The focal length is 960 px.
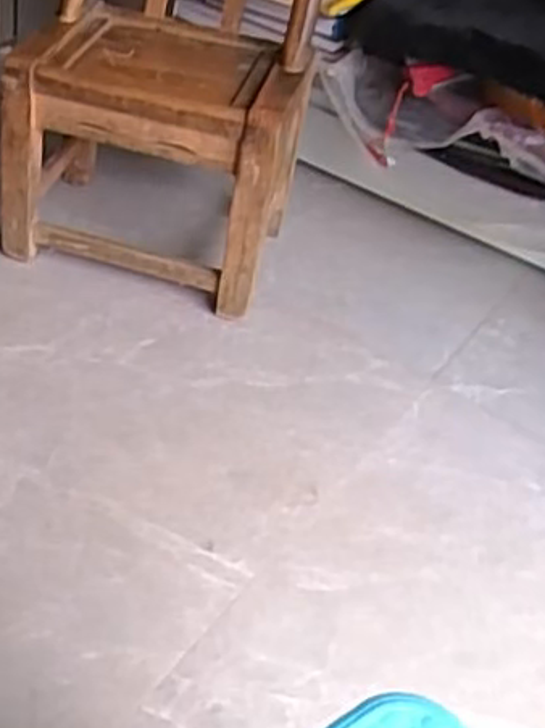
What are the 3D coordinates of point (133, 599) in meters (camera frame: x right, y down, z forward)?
(-0.152, 0.249, 1.043)

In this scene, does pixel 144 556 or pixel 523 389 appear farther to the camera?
pixel 523 389

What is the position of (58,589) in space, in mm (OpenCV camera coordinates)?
(-232, 242, 1041)

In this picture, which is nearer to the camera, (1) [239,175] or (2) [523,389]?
(1) [239,175]

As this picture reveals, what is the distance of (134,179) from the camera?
1.674 m

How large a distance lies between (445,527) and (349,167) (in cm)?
72.1

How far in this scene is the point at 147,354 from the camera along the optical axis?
1.337m

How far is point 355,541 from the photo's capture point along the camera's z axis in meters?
1.159

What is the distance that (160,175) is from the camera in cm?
166.3

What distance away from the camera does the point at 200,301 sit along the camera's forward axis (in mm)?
1443

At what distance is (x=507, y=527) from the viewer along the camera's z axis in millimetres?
1224

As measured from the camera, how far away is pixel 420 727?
1.606 feet

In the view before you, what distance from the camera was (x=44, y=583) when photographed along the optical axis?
41.03 inches

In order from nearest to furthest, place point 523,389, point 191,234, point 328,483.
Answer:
point 328,483 < point 523,389 < point 191,234

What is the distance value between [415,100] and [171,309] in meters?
0.497

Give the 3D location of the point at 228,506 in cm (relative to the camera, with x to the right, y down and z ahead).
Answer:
(-5.7, 16.6, 117.3)

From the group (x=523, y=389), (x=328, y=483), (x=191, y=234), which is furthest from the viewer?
(x=191, y=234)

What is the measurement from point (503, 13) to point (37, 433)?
917mm

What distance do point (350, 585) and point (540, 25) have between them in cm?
84.6

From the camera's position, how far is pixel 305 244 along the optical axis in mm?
1658

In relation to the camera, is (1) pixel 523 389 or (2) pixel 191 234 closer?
(1) pixel 523 389

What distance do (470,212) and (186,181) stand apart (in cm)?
47.0

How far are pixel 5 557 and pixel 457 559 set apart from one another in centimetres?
51.5
